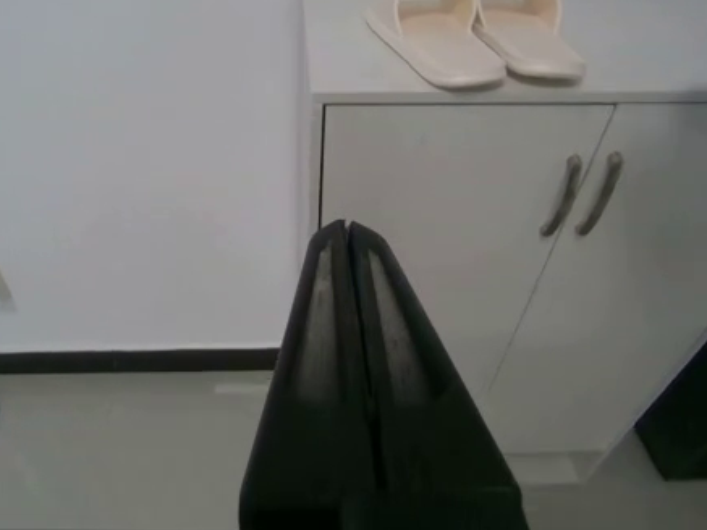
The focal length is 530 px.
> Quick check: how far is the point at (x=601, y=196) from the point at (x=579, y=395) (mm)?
Roughly 337 millimetres.
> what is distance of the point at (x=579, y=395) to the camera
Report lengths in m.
Maybe 0.706 metres.
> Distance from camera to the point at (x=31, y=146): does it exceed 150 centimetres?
no
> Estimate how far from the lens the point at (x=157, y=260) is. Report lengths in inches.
Roughly 31.1 inches.
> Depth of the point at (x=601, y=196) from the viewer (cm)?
Around 46.7 centimetres.
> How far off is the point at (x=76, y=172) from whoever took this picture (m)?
I'd say 0.670 metres.
